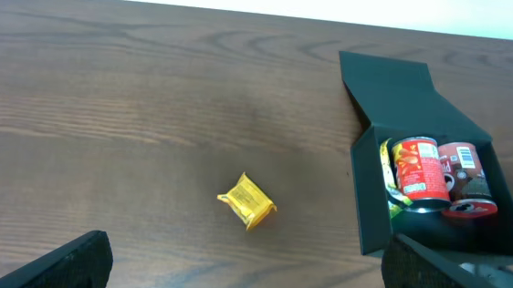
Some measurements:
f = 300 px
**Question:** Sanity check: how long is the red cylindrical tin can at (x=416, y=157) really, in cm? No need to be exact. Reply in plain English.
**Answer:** At its longest, the red cylindrical tin can at (x=416, y=157) measures roughly 12 cm.

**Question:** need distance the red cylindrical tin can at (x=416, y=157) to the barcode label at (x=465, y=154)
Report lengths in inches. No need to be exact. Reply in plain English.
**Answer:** distance from the red cylindrical tin can at (x=416, y=157) to the barcode label at (x=465, y=154) is roughly 3 in

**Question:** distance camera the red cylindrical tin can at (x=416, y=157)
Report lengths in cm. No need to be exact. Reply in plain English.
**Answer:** The distance between the lens and the red cylindrical tin can at (x=416, y=157) is 45 cm.

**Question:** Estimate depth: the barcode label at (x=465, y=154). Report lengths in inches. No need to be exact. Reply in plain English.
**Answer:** The z-distance from the camera to the barcode label at (x=465, y=154) is 18 in.

